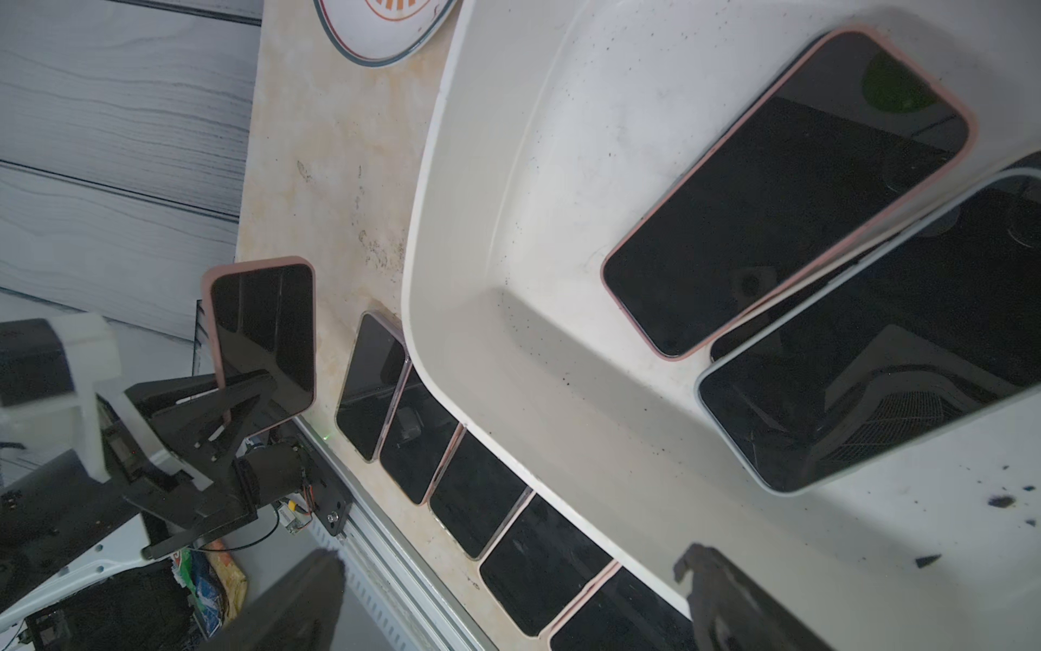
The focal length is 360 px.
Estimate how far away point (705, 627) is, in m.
0.082
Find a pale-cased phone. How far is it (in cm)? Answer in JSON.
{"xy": [879, 338], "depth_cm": 16.4}
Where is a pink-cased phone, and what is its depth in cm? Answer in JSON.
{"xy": [788, 191], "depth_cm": 17.2}
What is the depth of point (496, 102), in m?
0.209
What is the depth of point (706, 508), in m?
0.219
